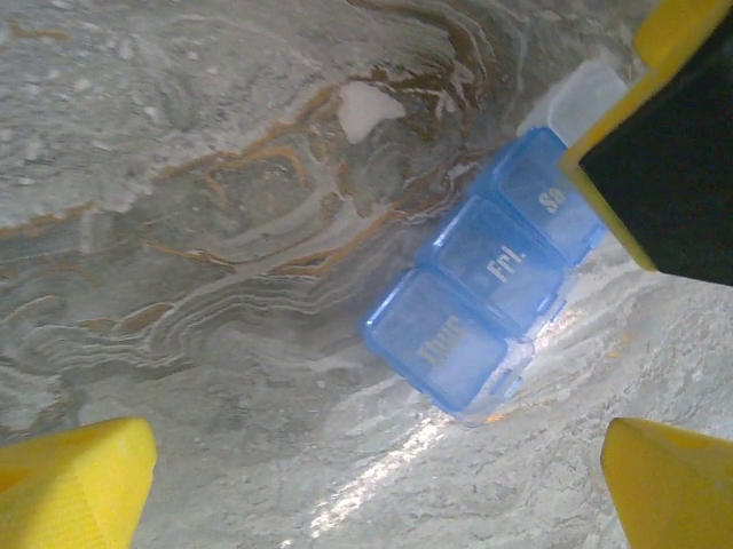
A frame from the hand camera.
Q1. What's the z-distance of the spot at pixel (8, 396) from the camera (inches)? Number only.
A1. 4.9

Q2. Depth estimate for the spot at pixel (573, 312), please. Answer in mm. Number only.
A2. 165

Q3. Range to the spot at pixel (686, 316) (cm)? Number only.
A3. 17.6

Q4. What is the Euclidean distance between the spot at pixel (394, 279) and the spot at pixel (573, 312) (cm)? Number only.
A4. 7.0

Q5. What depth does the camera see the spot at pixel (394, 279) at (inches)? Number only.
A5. 5.9

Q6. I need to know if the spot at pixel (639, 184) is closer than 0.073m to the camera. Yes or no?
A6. no

